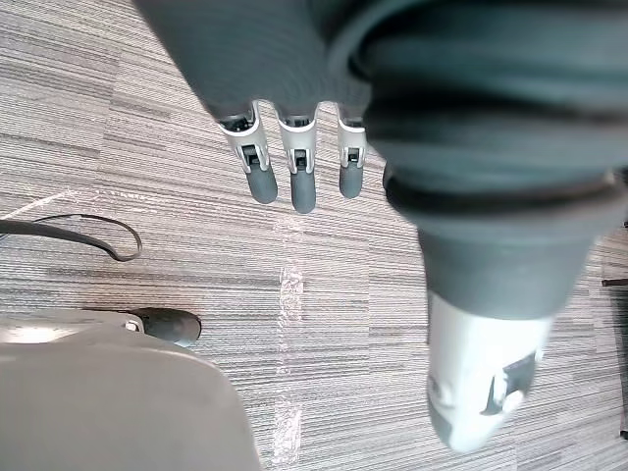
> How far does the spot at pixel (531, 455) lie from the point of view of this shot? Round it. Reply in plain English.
The range from the camera to the spot at pixel (531, 455) is 32 in.
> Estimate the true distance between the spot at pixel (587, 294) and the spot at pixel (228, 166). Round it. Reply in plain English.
The distance separating the spot at pixel (587, 294) and the spot at pixel (228, 166) is roughly 50 in.
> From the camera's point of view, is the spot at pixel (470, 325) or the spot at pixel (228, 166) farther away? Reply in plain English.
Of the spot at pixel (228, 166) and the spot at pixel (470, 325), the camera is farther from the spot at pixel (228, 166).
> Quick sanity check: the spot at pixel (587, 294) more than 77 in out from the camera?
no
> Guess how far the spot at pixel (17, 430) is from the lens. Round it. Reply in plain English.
The camera sees the spot at pixel (17, 430) at a depth of 4 in.
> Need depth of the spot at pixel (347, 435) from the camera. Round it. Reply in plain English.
The distance between the lens and the spot at pixel (347, 435) is 24 in.
